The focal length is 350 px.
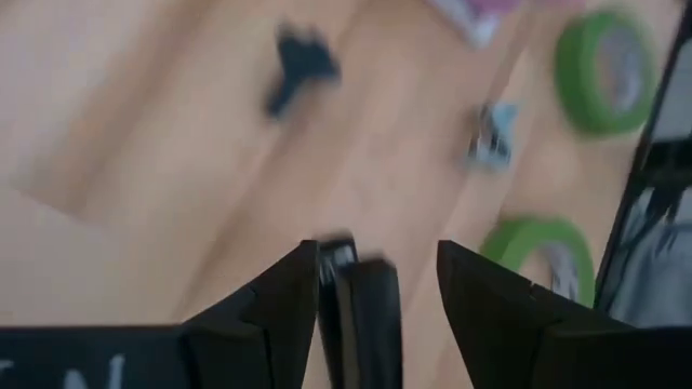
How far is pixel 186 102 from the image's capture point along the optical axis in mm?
191

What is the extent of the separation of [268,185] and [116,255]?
0.285 feet

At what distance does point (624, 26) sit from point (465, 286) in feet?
1.287

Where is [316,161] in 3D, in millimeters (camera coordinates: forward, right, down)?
(223, -21, -23)

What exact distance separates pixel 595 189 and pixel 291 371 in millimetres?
379

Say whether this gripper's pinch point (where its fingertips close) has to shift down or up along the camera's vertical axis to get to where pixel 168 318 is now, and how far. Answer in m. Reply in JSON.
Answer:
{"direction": "down", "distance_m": 0.046}

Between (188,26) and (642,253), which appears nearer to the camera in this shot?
(188,26)

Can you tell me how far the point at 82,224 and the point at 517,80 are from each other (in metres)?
0.325

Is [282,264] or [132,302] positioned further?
[132,302]

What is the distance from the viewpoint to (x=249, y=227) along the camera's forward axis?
0.676 feet

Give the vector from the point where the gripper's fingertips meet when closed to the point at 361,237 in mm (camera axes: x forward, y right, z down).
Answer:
(128, -1, 7)

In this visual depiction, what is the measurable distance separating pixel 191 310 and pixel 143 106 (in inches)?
4.46

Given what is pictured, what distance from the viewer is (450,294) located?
0.310 feet

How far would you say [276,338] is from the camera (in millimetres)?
63

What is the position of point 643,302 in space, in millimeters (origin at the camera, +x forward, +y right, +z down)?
(361, 308, 109)

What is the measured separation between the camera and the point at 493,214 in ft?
0.946

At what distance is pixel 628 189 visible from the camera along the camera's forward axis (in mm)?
364

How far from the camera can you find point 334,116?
0.748ft

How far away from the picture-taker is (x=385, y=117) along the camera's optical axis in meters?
0.244

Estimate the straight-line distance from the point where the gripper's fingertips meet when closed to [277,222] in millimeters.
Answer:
117

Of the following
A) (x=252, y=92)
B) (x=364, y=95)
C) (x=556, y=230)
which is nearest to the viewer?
(x=252, y=92)

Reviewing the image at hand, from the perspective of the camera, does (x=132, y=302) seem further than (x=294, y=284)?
Yes

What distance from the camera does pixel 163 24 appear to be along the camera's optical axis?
186mm

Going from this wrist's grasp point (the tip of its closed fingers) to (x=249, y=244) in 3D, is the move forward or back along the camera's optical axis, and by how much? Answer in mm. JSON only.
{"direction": "forward", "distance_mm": 97}

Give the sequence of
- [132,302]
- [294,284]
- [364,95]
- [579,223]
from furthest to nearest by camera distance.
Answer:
[579,223]
[364,95]
[132,302]
[294,284]

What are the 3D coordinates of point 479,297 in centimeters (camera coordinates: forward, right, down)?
(7.8, 2.9, 2.2)

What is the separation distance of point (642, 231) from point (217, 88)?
0.417m
